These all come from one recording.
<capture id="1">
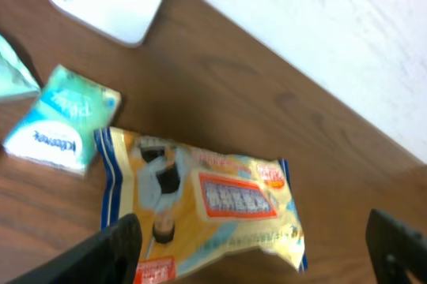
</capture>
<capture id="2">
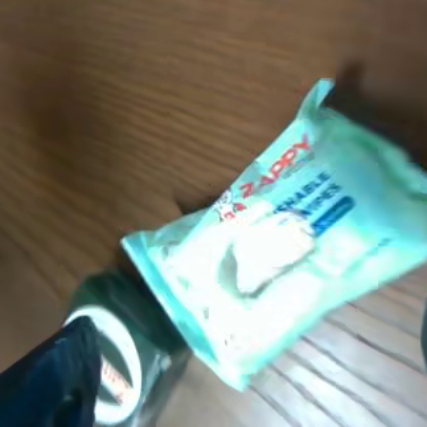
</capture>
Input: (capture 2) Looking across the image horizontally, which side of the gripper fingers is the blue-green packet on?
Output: right
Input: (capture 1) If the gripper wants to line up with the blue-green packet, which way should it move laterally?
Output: left
